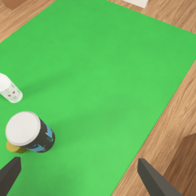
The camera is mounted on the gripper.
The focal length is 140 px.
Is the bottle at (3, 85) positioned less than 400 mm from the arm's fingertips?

Yep

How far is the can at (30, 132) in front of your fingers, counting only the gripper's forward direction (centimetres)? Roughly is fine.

14 cm from the fingertips.

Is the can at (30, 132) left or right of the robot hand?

The can at (30, 132)? left.

